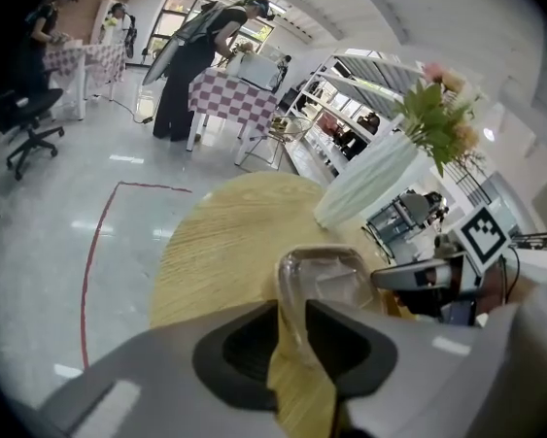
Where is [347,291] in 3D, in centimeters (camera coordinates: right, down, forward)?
(8.4, 8.4, 14.4)

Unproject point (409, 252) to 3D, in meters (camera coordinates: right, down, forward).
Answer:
(2.930, 0.711, 2.340)

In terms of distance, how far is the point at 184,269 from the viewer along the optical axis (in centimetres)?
13.1

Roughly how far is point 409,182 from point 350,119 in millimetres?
898

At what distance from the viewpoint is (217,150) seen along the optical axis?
1.524 m

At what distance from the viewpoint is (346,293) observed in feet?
0.466

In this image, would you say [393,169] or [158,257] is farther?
[158,257]

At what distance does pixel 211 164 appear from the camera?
1344mm

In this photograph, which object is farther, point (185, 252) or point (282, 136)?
point (282, 136)

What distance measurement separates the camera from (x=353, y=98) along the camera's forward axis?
1.766 metres

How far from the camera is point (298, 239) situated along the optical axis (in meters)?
0.229

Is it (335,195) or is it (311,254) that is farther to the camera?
(335,195)

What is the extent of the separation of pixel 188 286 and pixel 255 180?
20.0 centimetres

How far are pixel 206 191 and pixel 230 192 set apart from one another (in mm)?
1051

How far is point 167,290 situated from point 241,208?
13.7cm

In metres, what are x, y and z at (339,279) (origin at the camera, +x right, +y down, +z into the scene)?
(0.074, 0.069, 0.148)

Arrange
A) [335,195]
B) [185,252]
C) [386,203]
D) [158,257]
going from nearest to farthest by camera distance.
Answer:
[185,252]
[335,195]
[158,257]
[386,203]

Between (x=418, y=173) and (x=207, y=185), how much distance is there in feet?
6.562

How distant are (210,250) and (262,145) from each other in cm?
229.5

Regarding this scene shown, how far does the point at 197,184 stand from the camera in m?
1.135

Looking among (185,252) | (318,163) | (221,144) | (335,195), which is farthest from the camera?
(318,163)

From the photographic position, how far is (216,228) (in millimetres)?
173

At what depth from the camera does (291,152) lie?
2.158 metres
